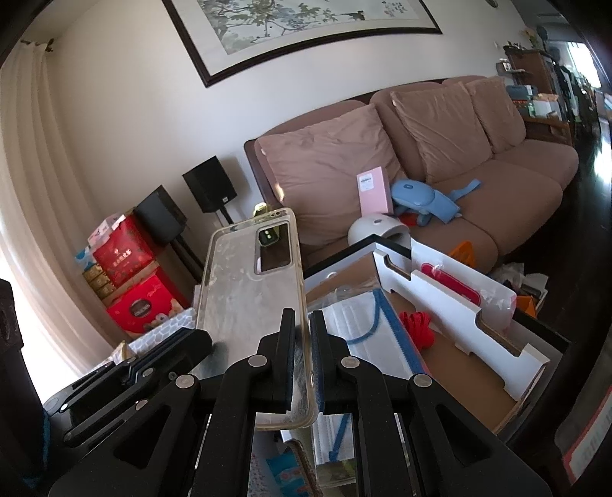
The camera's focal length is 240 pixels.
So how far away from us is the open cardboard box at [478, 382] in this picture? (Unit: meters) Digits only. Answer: 0.138
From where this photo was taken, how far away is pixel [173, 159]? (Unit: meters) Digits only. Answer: 1.011
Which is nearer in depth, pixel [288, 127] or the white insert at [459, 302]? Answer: white insert at [459, 302]
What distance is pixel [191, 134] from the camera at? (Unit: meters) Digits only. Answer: 0.985
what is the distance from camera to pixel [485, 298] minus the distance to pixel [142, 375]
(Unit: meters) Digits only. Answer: 0.085
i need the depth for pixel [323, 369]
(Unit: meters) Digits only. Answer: 0.077
